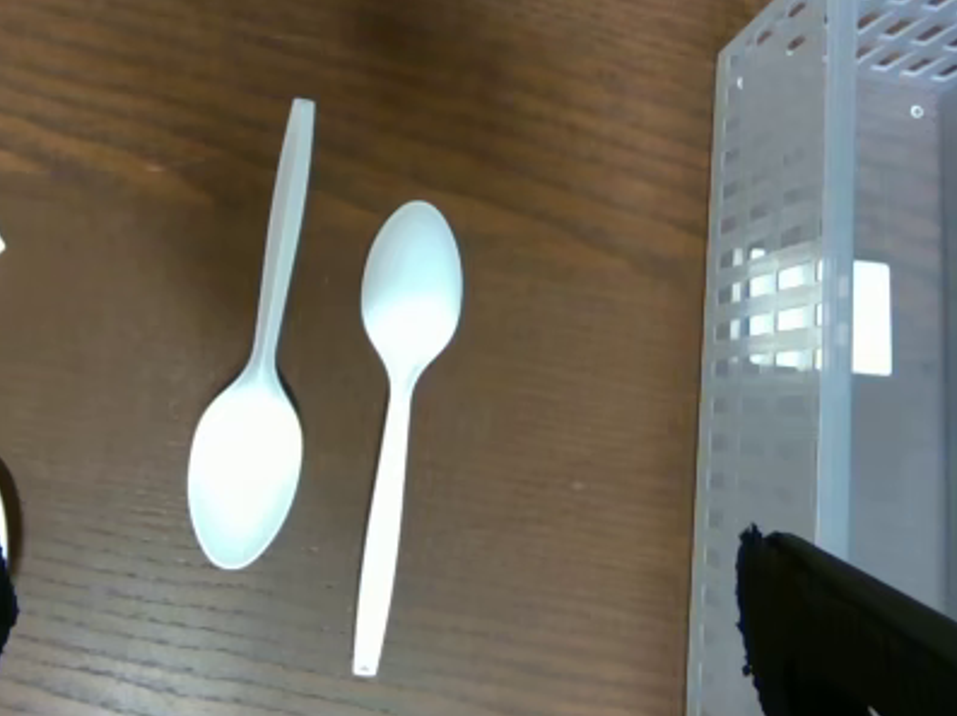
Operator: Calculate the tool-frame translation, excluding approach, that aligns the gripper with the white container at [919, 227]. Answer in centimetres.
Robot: It's 23 centimetres to the right and 4 centimetres down.
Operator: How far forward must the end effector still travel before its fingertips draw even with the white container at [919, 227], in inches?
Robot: 9 inches or so.
